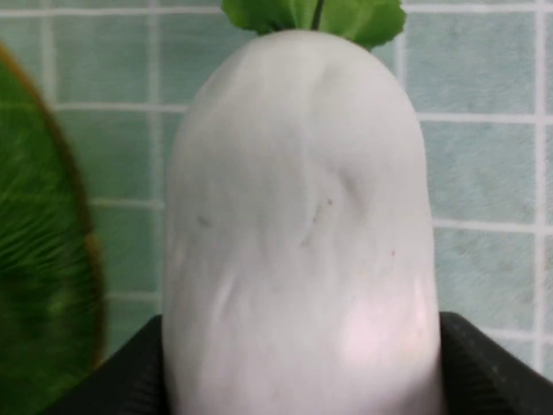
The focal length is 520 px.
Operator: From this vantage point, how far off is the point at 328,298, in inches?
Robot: Around 3 in
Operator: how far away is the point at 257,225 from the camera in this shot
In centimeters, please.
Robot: Around 9 cm
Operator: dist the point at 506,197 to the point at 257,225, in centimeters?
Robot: Around 13 cm
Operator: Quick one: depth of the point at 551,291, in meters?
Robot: Around 0.19 m
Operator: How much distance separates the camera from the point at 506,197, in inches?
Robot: Around 8 in
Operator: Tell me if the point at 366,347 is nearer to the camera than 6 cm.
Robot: No
